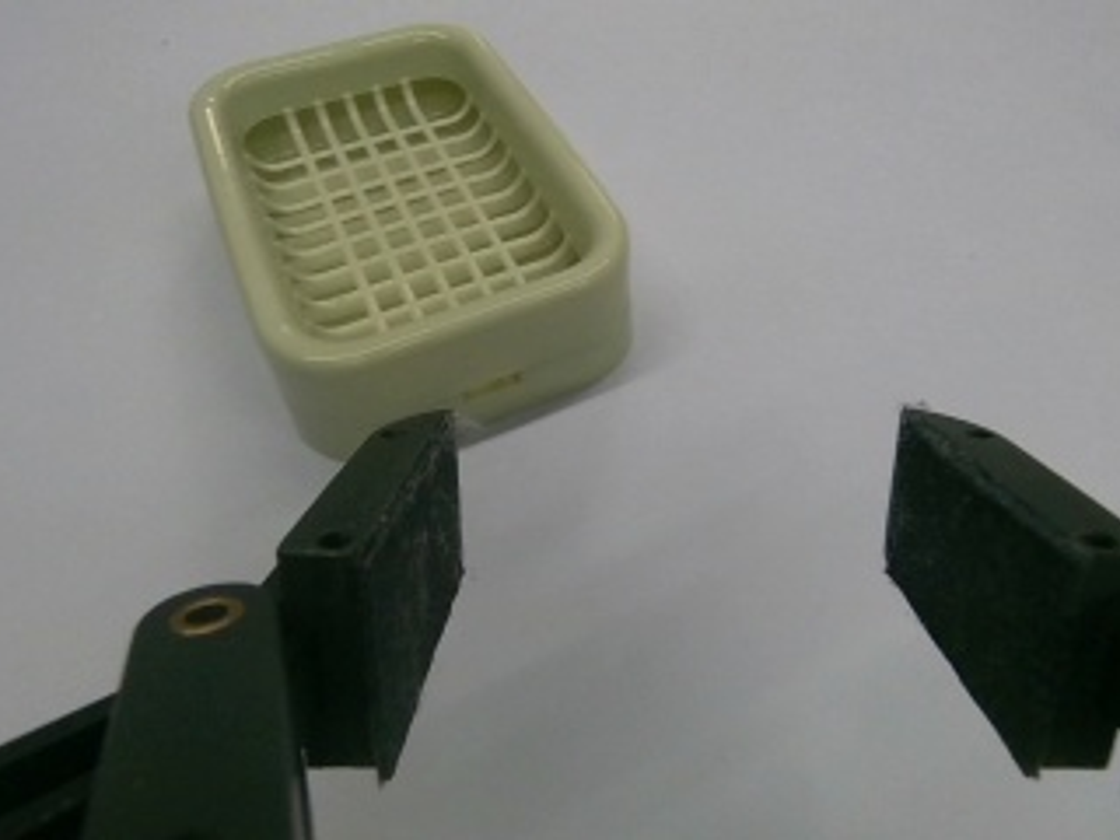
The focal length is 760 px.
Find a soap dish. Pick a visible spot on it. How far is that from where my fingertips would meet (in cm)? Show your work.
Where the fingertips would meet: pixel (660, 470), depth ≈ 11.4 cm
Soap dish: pixel (421, 222), depth ≈ 19.6 cm
Forward = object depth - fingertip depth = 19.6 - 11.4 = 8.2 cm
Right of the fingertips ≈ -5.4 cm
Down from the fingertips ≈ -5.9 cm
Distance = √(forward² + right² + down²) = √(8.2² + (-5.4)² + (-5.9)²) = 11.5 cm
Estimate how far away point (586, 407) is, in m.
0.18
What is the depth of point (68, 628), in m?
0.15
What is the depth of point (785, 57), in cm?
27.6
